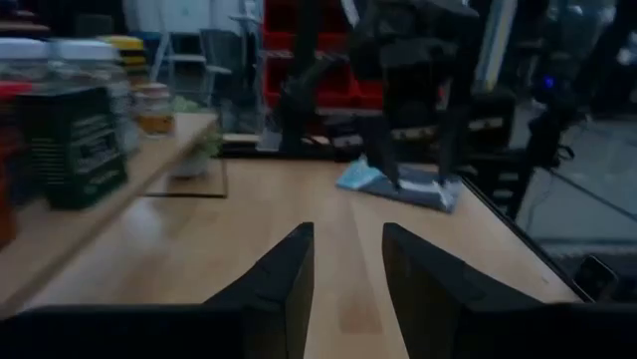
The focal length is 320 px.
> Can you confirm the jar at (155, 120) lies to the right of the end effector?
No.
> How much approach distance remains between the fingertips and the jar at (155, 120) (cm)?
27.6
